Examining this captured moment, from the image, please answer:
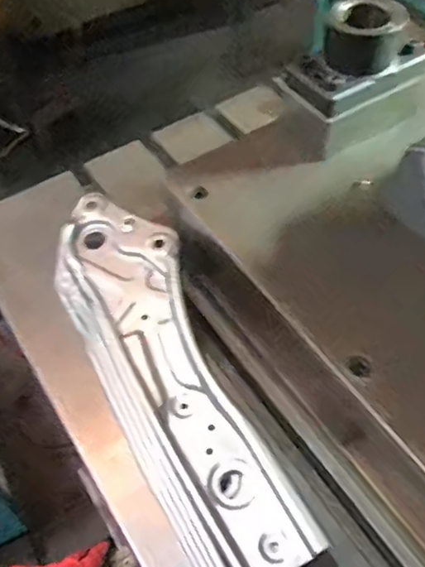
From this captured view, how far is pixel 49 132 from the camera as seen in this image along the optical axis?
2.72m

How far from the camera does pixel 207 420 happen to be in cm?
54.2

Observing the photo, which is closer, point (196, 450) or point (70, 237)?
point (196, 450)

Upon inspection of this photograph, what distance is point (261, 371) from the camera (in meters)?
0.63

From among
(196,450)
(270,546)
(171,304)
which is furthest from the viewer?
(171,304)

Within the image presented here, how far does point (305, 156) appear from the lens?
2.098 ft

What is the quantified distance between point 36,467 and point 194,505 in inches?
46.01

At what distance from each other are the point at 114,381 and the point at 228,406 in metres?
0.13

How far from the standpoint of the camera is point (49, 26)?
8.215ft

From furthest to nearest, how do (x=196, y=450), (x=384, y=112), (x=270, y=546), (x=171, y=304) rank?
1. (x=384, y=112)
2. (x=171, y=304)
3. (x=196, y=450)
4. (x=270, y=546)

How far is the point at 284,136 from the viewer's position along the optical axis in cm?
64.7

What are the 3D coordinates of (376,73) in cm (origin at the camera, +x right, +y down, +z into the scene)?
(16.1, -20.6, 61.5)

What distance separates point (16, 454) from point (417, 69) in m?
1.36

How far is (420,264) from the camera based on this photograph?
0.63 m

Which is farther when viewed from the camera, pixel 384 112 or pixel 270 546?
pixel 384 112

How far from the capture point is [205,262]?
2.174 feet

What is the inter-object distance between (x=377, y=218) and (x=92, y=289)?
11.79 inches

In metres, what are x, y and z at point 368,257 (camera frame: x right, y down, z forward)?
(0.159, -0.027, 0.633)

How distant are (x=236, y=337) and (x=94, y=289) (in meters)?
0.16

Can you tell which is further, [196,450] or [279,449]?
[279,449]

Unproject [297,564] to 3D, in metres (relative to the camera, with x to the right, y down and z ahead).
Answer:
(0.066, 0.218, 0.472)

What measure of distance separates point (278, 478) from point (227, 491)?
45 millimetres

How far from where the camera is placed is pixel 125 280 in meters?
0.64
